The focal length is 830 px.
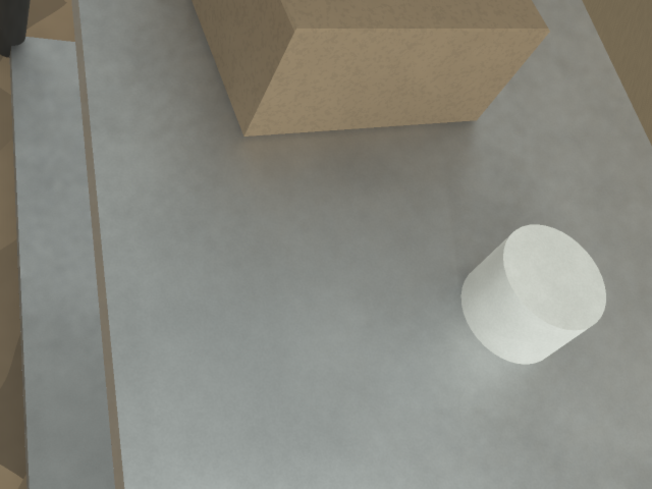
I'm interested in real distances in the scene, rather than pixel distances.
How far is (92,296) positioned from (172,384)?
0.308 metres

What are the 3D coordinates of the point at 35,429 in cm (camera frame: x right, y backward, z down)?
(-17.1, -48.8, 10.9)

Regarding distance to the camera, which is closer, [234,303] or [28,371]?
[234,303]

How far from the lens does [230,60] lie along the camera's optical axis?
0.318 m

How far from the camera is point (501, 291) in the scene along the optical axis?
29.3 centimetres

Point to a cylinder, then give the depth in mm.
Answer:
[533, 294], 290 mm

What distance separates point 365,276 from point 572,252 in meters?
0.078

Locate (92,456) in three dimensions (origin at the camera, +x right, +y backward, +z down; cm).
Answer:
(-13.9, -49.2, 12.6)

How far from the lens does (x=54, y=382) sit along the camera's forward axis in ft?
1.661

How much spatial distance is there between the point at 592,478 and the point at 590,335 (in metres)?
0.060

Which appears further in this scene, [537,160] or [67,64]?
[67,64]

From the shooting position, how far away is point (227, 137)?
1.032 feet

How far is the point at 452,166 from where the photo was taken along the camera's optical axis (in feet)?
1.158

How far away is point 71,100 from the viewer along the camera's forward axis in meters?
0.619

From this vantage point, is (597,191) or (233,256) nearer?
(233,256)

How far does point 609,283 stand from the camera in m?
0.352

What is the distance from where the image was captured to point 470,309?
0.310m

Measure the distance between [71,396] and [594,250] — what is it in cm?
32.1
